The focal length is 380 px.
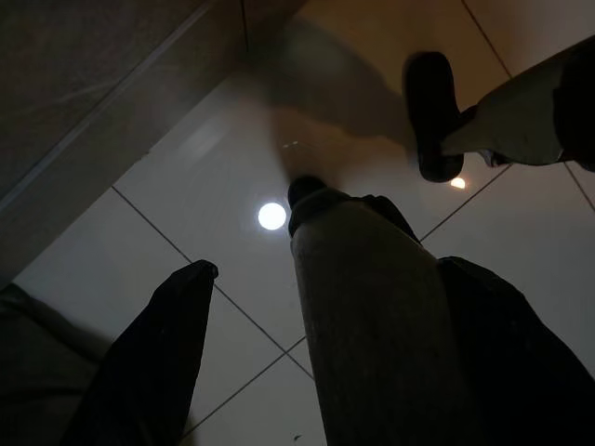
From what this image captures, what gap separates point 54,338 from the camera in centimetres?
53.4

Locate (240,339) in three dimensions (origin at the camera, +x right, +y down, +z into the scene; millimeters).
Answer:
(-104, 204, 641)

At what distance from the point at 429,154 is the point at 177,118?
1.183 feet

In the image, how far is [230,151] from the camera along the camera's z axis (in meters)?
0.560

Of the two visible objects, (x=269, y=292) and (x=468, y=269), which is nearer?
(x=468, y=269)

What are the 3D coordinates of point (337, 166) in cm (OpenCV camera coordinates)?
(5.5, -8.2, 57.9)

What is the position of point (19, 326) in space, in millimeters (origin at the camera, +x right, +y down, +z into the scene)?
(-385, 146, 511)

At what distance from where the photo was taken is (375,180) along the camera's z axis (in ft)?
1.934

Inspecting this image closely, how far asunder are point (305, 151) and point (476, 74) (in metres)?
0.280

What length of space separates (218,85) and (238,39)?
9.9cm

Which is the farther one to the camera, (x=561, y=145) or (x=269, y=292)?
(x=269, y=292)

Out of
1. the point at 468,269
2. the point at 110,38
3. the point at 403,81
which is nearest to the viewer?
the point at 468,269

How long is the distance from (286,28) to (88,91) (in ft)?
1.106

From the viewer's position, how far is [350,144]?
0.572 metres

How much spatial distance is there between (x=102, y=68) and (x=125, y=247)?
0.396m

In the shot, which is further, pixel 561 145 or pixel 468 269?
pixel 561 145

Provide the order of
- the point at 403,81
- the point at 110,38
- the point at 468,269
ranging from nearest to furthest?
the point at 468,269 → the point at 110,38 → the point at 403,81

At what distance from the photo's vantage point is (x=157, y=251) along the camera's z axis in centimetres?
59.0

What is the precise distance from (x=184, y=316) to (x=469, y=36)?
0.605 meters

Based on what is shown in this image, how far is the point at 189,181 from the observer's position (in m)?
0.567

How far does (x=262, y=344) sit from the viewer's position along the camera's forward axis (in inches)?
25.41

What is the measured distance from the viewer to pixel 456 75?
1.832 ft

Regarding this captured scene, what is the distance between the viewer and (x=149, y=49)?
271mm
